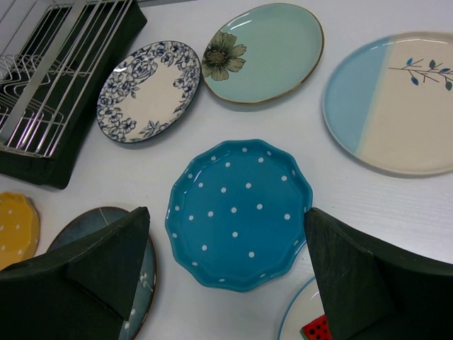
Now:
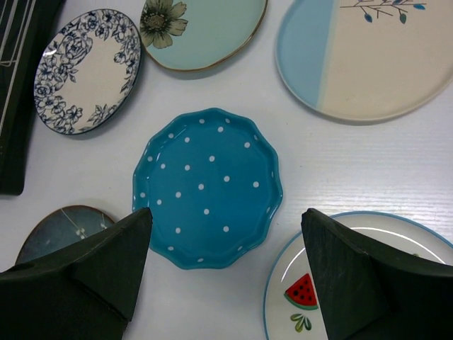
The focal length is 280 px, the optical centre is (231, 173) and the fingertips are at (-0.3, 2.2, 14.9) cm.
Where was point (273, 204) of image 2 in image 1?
[301, 238]
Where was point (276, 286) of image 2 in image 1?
[292, 321]
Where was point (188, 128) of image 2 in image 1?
[231, 154]
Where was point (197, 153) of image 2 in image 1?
[235, 178]
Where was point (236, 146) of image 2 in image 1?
[273, 178]
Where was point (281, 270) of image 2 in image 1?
[299, 306]
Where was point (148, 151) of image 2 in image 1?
[189, 169]
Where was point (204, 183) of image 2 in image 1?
[237, 207]
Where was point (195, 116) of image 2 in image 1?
[239, 144]
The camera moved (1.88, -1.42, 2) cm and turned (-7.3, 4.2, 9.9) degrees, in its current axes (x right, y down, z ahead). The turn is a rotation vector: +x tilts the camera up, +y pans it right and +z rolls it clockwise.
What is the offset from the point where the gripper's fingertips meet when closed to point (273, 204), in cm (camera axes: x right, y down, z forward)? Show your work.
In image 1: (301, 238)
Lens distortion: small
With the camera's turn undone = (301, 238) rotated by (7.3, -4.2, -9.9) degrees = (285, 190)
Parallax in y = 190 - 204 = -14 px
Pixels from centre = 190 - 173 = 17 px
Depth = (focal length * move down - pixels from centre * move ahead) / parallax = (280 * (-1.42) - 17 * 2) / (-14) = (-397.6 - 34) / (-14) = -431.6 / (-14) = 30.8 cm
Right of the camera = (x - centre x) * depth / focal length = (273 - 231) * 30.8 / 280 = 4.6 cm
Down from the camera = (y - centre y) * depth / focal length = (204 - 173) * 30.8 / 280 = 3.4 cm
Offset = (right, down, depth) - fingertips = (4.6, 3.4, 30.8) - (-0.3, 2.2, 14.9) = (4.9, 1.2, 15.9) cm
Would closing now pinch that exact spot? no
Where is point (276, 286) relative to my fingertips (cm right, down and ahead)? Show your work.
In image 1: (292, 321)
Lens distortion: small
With the camera's turn undone = (292, 321) rotated by (7.3, -4.2, -9.9) degrees = (288, 266)
Parallax in y = 266 - 286 = -20 px
Pixels from centre = 266 - 173 = 93 px
Depth = (focal length * move down - pixels from centre * move ahead) / parallax = (280 * (-1.42) - 93 * 2) / (-20) = (-397.6 - 186) / (-20) = -583.6 / (-20) = 29.2 cm
Right of the camera = (x - centre x) * depth / focal length = (276 - 231) * 29.2 / 280 = 4.7 cm
Down from the camera = (y - centre y) * depth / focal length = (286 - 173) * 29.2 / 280 = 11.8 cm
Offset = (right, down, depth) - fingertips = (4.7, 11.8, 29.2) - (-0.3, 2.2, 14.9) = (5.0, 9.6, 14.3) cm
Would closing now pinch that exact spot? no
